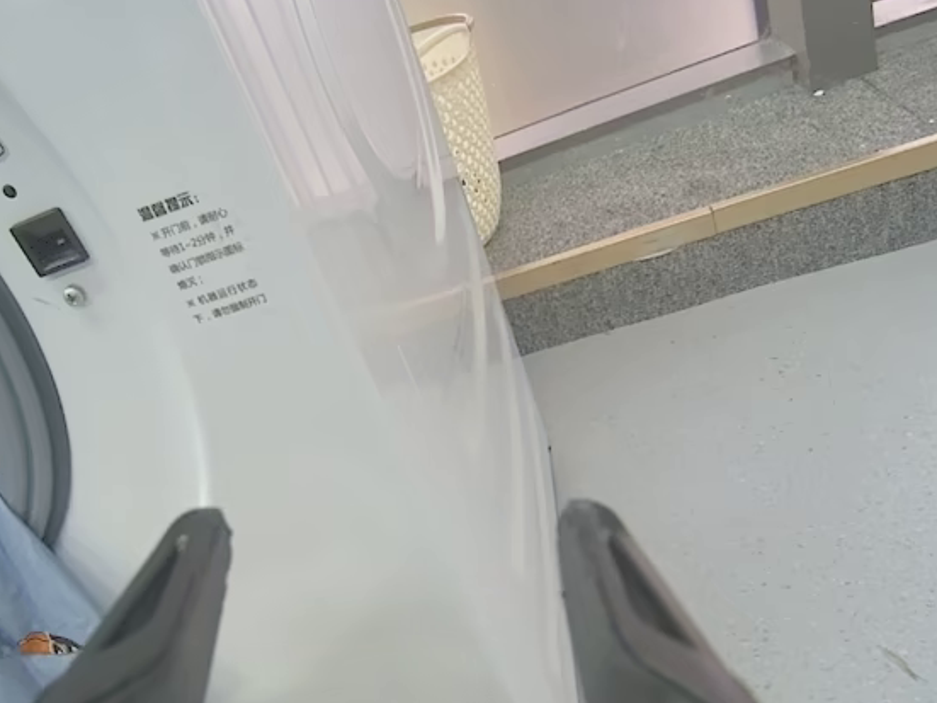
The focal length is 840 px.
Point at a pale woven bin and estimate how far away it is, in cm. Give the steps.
Position in the image: (446, 33)
Edges: (439, 17), (485, 240)
Size in pixels = √((485 - 439)² + (240 - 17)²) = 228 px
Actual size ≈ 25.8 cm
Depth = focal length · actual size / size in pixels = 840 · 25.8 / 228 = 95.1 cm
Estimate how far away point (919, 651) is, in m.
0.582
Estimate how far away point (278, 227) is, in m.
0.292
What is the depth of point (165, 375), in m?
0.347
